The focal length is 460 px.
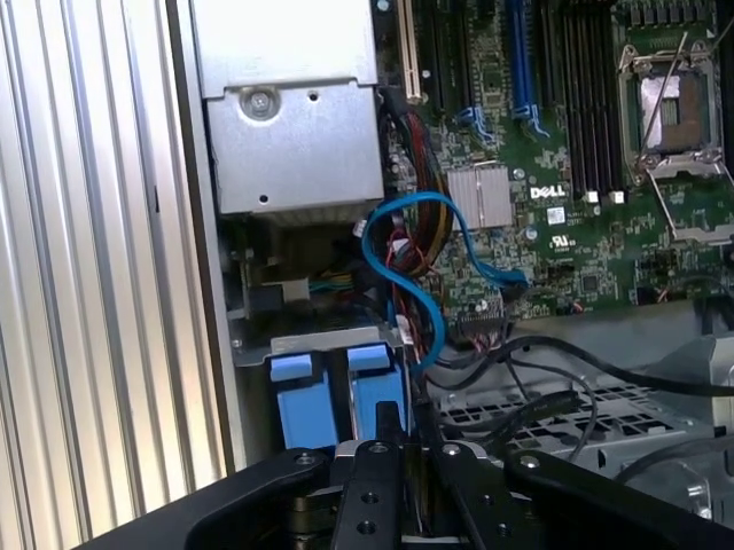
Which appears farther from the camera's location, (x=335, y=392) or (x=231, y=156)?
(x=335, y=392)

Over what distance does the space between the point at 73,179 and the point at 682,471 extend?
0.400 m

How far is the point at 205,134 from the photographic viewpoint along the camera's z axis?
0.546ft

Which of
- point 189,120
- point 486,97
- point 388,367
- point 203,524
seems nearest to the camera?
point 203,524

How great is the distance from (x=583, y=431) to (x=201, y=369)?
0.847 feet

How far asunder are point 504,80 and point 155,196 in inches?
10.35

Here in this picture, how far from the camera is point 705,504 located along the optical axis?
0.669 feet

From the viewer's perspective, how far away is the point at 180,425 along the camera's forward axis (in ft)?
1.065

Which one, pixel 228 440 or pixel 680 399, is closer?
pixel 228 440

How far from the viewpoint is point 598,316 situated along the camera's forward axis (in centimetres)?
35.8

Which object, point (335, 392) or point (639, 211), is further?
point (639, 211)

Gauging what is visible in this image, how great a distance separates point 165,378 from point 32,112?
203mm

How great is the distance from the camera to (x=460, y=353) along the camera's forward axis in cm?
33.5

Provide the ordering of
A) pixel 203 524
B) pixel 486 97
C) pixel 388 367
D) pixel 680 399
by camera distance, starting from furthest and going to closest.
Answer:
1. pixel 486 97
2. pixel 680 399
3. pixel 388 367
4. pixel 203 524

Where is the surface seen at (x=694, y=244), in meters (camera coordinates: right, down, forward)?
(0.255, -0.028, 0.350)

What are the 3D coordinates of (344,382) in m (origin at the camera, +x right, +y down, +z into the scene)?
(-0.009, 0.044, 0.196)

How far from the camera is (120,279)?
317 millimetres

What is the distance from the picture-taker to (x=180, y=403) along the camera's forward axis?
32.4 cm

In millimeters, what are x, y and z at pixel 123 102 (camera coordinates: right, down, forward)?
(-169, -125, 313)

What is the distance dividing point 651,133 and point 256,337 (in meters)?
0.328

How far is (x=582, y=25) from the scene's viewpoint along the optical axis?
0.327 meters

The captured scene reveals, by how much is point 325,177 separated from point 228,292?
0.193 feet

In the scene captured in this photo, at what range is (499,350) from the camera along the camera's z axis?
33.2 centimetres
